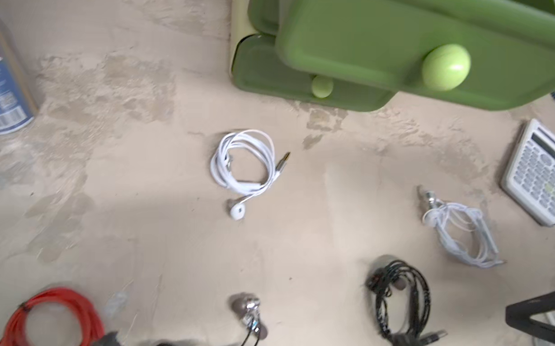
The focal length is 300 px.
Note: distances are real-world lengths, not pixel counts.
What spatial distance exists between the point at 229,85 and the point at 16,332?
28.1cm

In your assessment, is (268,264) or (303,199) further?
(303,199)

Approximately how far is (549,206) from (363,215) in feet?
0.922

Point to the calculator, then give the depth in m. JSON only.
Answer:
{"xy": [537, 172], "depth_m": 0.446}

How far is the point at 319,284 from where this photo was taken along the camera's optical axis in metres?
0.282

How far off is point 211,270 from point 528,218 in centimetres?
42.1

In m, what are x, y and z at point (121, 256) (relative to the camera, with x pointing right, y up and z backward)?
(-0.127, -0.064, -0.237)

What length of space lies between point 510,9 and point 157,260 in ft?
0.899

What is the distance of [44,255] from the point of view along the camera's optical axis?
0.220m

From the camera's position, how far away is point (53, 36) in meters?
0.305

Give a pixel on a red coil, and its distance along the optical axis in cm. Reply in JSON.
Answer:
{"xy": [52, 337], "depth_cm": 20.1}

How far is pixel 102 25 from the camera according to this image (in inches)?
13.13

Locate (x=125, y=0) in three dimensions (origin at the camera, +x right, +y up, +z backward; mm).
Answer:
(-185, 196, -362)

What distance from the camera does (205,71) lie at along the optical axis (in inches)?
13.85

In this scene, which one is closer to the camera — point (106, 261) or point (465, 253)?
point (106, 261)

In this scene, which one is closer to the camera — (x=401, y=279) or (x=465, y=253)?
(x=401, y=279)

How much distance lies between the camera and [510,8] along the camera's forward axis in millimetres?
161

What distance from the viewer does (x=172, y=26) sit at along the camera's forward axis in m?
0.368

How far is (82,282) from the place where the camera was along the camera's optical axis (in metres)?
0.221
